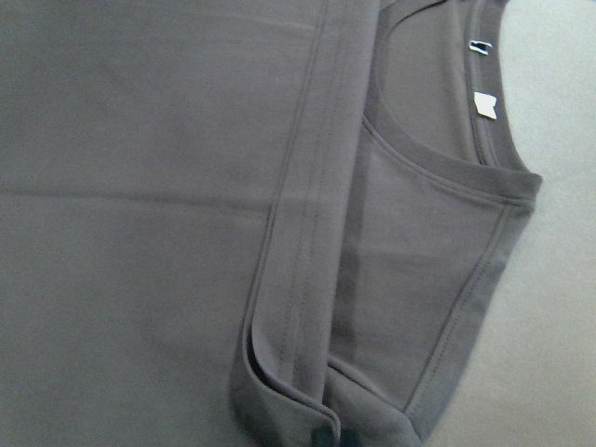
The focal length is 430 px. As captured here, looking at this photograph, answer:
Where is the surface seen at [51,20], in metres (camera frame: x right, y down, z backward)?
(-0.176, -0.143, -0.305)

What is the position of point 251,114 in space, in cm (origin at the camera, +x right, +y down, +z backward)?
(-2.9, -6.7, -26.5)

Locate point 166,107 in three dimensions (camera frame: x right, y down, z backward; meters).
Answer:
(-0.082, -0.071, -0.267)

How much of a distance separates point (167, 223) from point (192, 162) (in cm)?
4.1

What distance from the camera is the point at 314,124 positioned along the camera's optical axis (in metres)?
0.262

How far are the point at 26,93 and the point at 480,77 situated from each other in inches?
11.46

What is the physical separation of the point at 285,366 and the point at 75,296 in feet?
0.349

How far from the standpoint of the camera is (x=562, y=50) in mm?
298

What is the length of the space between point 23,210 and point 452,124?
24.8 centimetres

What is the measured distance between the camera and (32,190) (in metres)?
0.235

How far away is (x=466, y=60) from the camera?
0.949 ft

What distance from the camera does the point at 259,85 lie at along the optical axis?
0.277m

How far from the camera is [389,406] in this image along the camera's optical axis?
0.600 ft

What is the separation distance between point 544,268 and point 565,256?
0.048 feet

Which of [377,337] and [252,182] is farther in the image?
[252,182]

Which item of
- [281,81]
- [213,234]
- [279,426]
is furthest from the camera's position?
[281,81]

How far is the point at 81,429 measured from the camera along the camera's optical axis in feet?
0.586

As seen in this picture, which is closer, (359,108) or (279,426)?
(279,426)

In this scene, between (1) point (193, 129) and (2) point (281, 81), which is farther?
(2) point (281, 81)

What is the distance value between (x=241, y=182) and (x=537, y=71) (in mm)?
214

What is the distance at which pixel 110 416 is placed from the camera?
181 mm

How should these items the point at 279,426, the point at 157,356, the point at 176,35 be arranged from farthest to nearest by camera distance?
1. the point at 176,35
2. the point at 157,356
3. the point at 279,426

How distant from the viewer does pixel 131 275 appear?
21.2 cm
